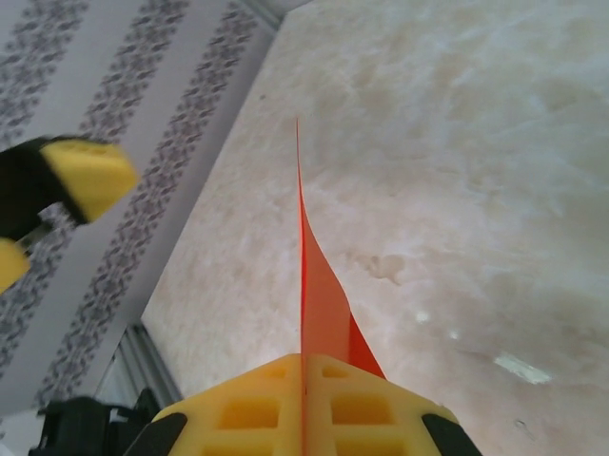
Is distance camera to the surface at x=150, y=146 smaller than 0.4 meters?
no
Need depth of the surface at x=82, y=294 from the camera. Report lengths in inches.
27.8 inches
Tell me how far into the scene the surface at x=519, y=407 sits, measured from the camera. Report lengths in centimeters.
23.5 centimeters
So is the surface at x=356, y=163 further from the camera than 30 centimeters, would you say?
yes
